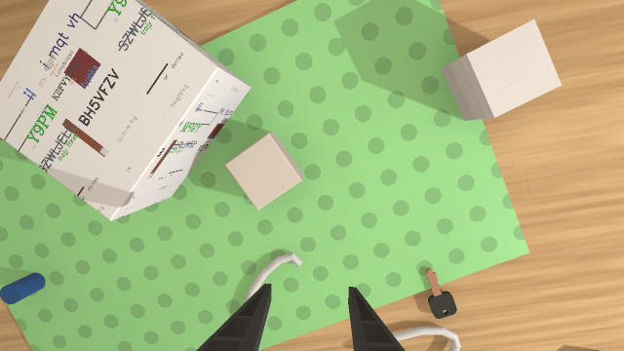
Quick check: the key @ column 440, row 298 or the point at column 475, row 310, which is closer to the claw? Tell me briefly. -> It's the key @ column 440, row 298 that's closer.
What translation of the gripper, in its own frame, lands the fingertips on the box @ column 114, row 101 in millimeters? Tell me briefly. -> 103 mm to the left, 80 mm up and 44 mm forward, relative to the hand.
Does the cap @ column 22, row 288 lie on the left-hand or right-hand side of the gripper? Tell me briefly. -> The cap @ column 22, row 288? left.
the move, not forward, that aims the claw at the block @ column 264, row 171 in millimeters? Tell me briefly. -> It needs 33 mm to the left and 39 mm up.
